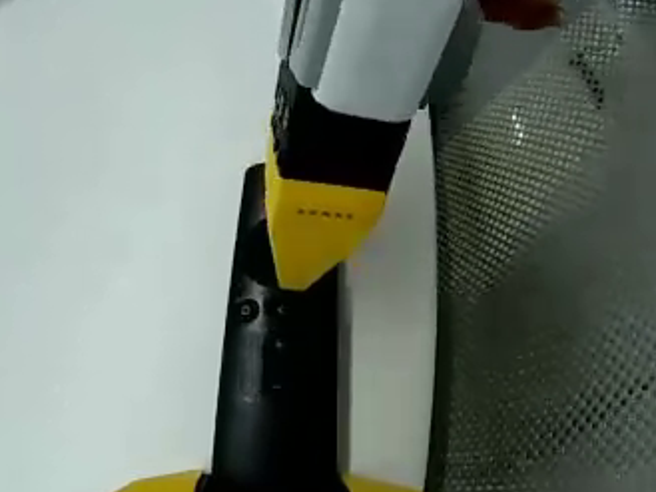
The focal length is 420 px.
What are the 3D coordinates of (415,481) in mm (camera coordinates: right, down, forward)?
(31, 77, 122)

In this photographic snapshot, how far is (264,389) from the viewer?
0.380ft

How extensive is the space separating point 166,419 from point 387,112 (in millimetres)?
118

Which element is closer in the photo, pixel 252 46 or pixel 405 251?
pixel 405 251

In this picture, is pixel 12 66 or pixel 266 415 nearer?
pixel 266 415

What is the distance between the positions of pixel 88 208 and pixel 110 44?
0.153m

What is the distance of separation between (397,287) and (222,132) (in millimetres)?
114

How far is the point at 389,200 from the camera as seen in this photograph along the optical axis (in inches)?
7.04

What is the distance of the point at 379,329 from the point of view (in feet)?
0.491

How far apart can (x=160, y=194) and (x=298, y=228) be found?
0.095m

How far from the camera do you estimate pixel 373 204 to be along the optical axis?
10.4 centimetres

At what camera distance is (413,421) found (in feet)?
0.437

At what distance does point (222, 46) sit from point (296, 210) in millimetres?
190

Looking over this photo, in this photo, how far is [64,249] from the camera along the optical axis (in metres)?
0.157

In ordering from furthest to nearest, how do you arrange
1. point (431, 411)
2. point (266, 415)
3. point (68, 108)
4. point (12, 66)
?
point (12, 66), point (68, 108), point (431, 411), point (266, 415)

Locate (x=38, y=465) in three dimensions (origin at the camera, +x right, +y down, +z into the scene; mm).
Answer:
(-102, 79, 110)

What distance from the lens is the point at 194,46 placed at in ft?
0.793

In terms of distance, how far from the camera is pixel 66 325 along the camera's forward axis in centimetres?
14.0

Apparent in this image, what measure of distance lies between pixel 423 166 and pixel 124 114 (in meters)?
0.159

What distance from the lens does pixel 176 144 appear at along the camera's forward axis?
0.635 feet

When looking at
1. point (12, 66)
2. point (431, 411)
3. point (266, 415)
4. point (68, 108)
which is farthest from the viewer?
point (12, 66)

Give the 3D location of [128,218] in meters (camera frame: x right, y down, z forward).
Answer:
(-0.086, -0.013, 0.169)

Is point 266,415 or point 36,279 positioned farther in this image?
point 36,279
